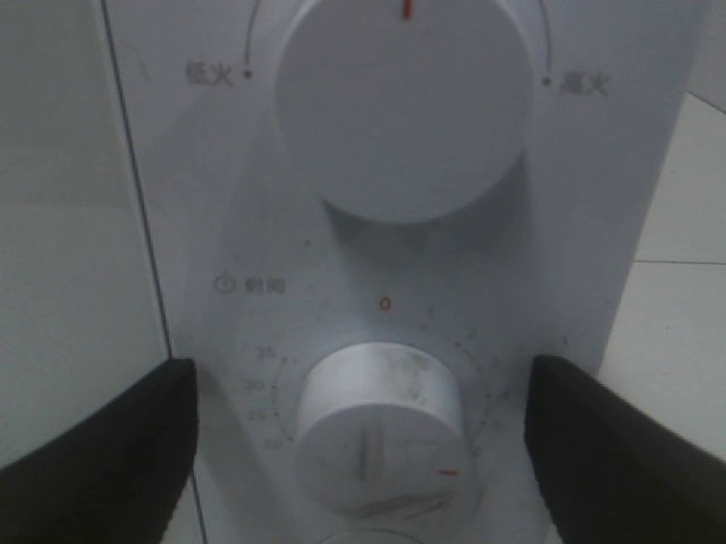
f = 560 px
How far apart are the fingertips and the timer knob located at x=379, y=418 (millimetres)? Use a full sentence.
The timer knob located at x=379, y=418 is located 8 millimetres from the end effector's fingertips.

